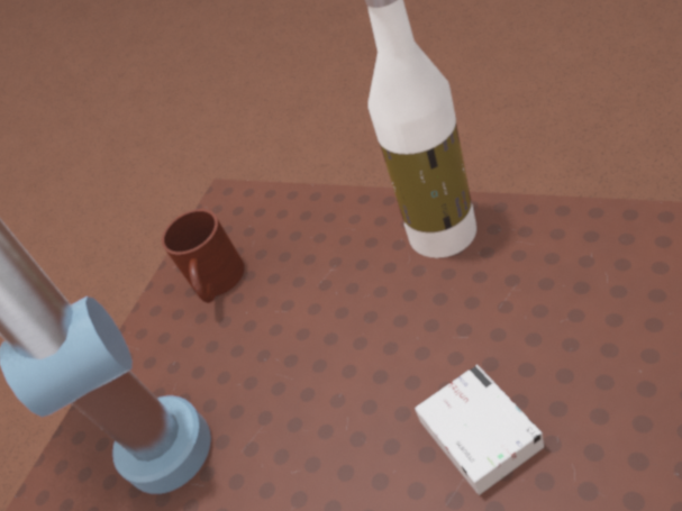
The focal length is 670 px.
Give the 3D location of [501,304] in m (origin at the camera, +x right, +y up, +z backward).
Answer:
(0.160, -0.049, -0.669)

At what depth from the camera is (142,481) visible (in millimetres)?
614

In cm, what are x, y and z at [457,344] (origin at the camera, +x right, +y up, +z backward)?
(11.4, -8.6, -65.3)

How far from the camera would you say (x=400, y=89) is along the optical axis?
0.59 meters

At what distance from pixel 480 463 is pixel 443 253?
0.828 feet

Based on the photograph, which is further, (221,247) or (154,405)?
(221,247)

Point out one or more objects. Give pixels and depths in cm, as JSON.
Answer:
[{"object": "mug", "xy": [205, 258], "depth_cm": 74.5}, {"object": "bottle", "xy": [416, 128], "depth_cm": 60.3}, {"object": "box", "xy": [480, 428], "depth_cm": 56.0}]

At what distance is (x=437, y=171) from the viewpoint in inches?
25.31

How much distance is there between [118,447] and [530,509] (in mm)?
383

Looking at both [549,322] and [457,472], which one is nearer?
[457,472]

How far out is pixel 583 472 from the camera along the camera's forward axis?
1.772ft

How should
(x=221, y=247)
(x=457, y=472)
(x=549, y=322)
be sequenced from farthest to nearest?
(x=221, y=247) → (x=549, y=322) → (x=457, y=472)

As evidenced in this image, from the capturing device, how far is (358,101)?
2.31 meters

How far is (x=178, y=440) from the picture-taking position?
62.8cm

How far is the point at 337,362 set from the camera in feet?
2.23

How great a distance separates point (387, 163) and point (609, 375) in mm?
283

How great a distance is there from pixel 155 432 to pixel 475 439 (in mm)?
284

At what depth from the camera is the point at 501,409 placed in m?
0.57
